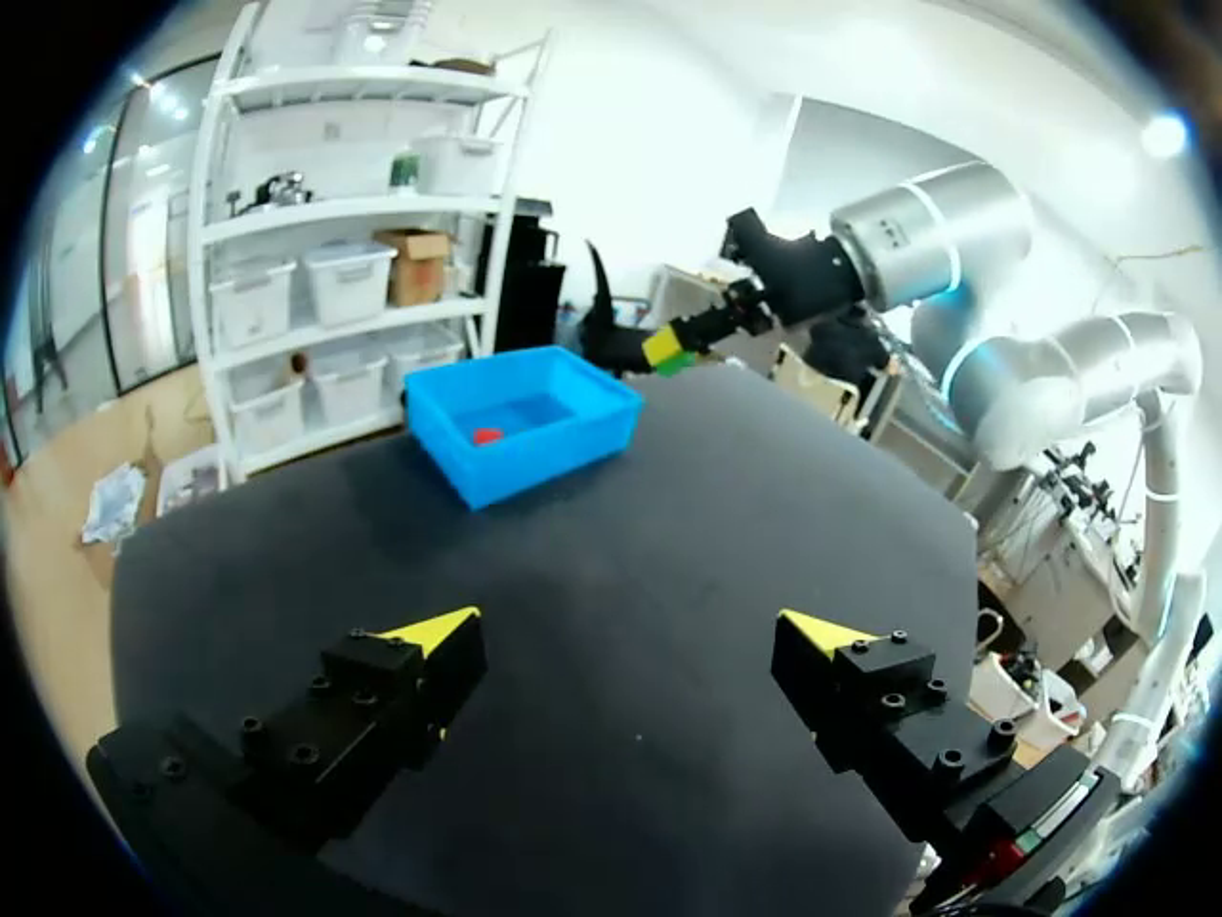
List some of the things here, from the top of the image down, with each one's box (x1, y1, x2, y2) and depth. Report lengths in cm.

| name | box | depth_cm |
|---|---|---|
| white basket | [412, 136, 504, 197] | 96.8 |
| green container | [390, 151, 420, 189] | 92.1 |
| brown cardboard box | [374, 229, 451, 306] | 112.7 |
| white basket | [302, 241, 397, 325] | 93.2 |
| white metal shelf | [212, 298, 487, 371] | 90.8 |
| white basket | [386, 323, 464, 388] | 140.6 |
| blue plastic bin | [405, 346, 643, 510] | 47.1 |
| white basket | [309, 346, 388, 426] | 116.7 |
| white metal shelf | [239, 403, 405, 476] | 115.2 |

